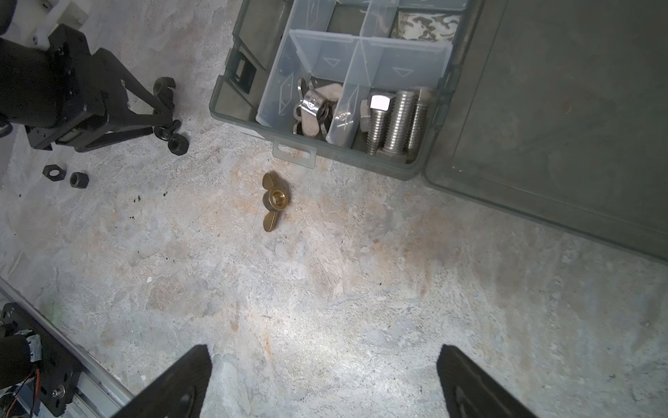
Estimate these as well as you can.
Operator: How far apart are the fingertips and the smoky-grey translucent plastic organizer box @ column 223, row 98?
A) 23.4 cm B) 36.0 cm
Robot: A) 23.4 cm
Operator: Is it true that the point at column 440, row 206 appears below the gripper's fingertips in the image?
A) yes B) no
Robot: B) no
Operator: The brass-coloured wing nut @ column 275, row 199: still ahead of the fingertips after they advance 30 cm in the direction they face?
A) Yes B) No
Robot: B) No
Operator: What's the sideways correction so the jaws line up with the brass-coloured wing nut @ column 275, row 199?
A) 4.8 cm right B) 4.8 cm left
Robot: B) 4.8 cm left
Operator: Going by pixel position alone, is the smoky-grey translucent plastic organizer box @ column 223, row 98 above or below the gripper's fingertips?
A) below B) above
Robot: B) above
